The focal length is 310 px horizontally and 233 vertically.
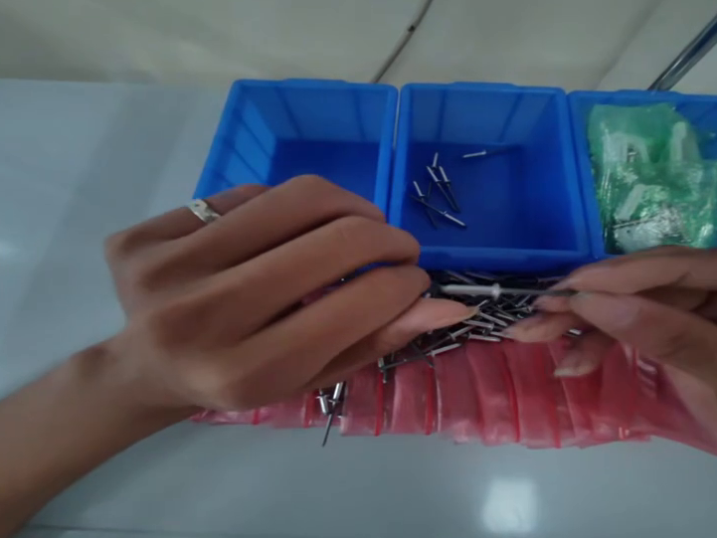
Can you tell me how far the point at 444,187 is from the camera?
0.211 meters

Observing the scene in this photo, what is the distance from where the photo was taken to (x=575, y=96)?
0.175 meters

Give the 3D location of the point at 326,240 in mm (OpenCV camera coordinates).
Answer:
(-7, -9, 82)

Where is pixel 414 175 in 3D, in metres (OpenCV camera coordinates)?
(0.040, -0.084, 0.215)

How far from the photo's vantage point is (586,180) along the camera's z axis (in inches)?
5.94

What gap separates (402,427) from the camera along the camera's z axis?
14.3 centimetres

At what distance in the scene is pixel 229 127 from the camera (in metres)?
0.194

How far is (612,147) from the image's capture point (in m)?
0.153

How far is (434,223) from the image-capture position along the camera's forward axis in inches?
7.95

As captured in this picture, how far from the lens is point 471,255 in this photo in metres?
0.142

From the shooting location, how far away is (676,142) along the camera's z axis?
0.490 ft
